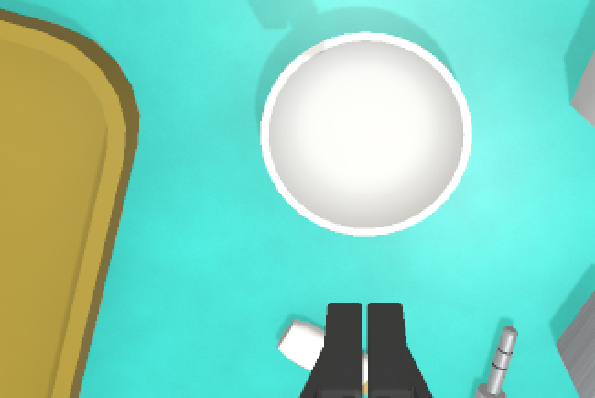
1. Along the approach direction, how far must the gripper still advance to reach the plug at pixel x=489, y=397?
12.1 cm
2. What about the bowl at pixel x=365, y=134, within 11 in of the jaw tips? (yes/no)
yes
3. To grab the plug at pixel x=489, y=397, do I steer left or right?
right
